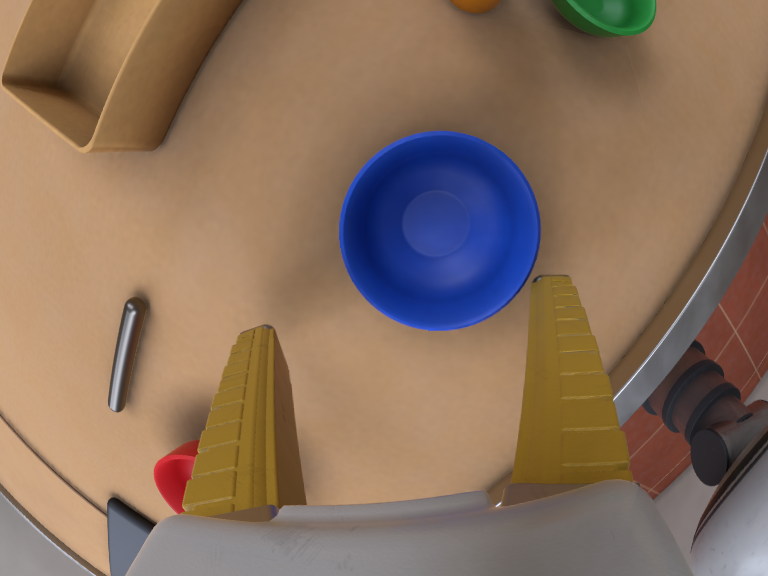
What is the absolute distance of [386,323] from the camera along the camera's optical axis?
20.0 cm

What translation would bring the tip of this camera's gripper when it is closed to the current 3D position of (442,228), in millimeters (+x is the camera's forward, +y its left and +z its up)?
(7, -20, 48)

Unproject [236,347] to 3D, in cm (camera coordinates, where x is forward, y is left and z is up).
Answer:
(14.4, 6.4, -2.6)

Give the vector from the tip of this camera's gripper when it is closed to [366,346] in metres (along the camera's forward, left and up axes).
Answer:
(0.038, 0.020, -0.015)

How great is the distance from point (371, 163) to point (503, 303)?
0.269ft

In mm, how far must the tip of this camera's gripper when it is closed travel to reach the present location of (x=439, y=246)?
45

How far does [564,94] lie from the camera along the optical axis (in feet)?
0.504

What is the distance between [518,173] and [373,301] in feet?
0.268

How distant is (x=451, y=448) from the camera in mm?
228

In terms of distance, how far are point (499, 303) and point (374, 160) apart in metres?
0.081

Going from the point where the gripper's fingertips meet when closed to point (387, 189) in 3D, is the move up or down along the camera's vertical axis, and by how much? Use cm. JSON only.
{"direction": "up", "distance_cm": 6.5}

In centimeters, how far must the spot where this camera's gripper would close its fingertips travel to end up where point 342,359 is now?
5.9

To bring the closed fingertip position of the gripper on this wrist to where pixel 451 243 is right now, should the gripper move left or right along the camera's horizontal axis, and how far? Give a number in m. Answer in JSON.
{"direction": "right", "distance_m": 0.024}

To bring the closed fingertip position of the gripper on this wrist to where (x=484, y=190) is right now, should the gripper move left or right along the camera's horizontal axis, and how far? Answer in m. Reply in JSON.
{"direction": "right", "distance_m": 0.038}

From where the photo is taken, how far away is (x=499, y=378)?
208 mm

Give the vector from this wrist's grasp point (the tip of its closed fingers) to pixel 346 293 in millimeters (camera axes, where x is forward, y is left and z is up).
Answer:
(29, 30, 16)

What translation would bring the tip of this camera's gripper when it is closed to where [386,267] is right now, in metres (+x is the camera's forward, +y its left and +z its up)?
(0.006, 0.008, 0.029)

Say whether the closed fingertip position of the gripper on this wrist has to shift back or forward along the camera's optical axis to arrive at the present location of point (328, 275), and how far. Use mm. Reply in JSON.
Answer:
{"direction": "forward", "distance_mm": 26}

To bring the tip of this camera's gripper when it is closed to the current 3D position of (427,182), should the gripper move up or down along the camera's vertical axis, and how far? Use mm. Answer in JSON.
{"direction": "up", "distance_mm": 69}

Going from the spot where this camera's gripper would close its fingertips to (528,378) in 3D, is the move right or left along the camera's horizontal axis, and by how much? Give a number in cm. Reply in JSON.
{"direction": "right", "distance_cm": 2.9}
